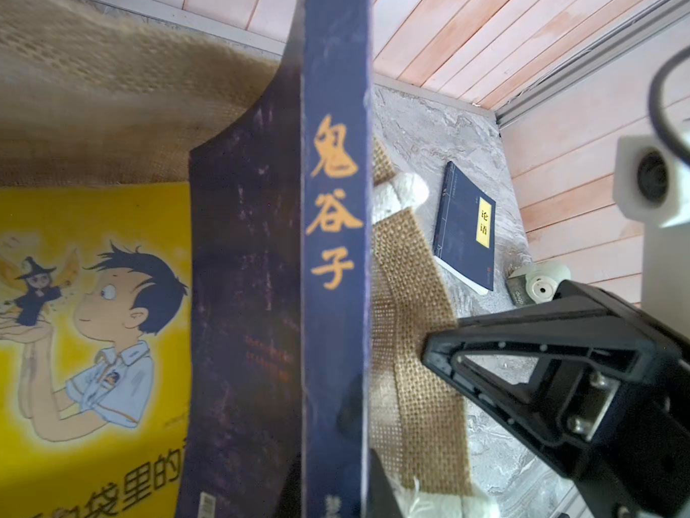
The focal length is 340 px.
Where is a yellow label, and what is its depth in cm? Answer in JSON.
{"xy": [483, 236], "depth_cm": 58.5}
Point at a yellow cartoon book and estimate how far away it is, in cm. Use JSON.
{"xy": [31, 287], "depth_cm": 17.3}
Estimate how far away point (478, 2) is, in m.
0.482
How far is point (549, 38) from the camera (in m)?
0.587
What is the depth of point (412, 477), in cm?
15.1
